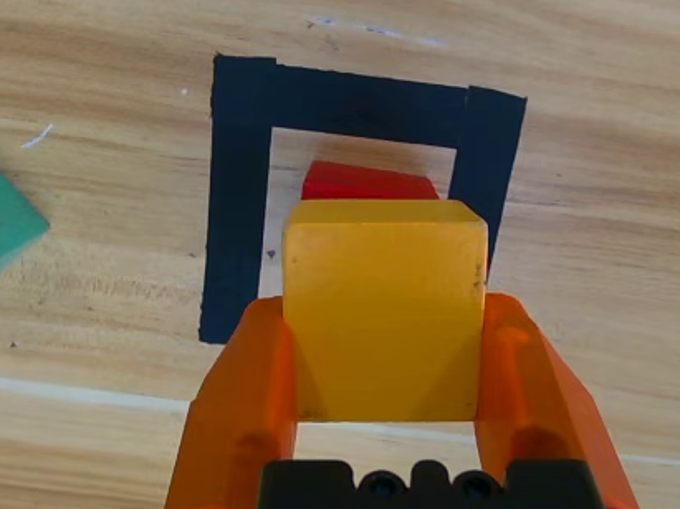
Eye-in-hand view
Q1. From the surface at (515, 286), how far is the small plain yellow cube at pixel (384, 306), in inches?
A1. Estimated: 4.6 inches.

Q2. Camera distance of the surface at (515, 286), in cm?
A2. Maybe 23.3 centimetres.

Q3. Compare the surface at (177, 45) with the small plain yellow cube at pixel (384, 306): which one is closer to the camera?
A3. The small plain yellow cube at pixel (384, 306) is closer.

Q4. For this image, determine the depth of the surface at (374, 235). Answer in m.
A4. Its depth is about 0.126 metres.

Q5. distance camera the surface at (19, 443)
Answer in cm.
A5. It's roughly 26.2 centimetres from the lens.

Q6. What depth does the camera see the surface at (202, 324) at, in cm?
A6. Looks like 24.3 centimetres.

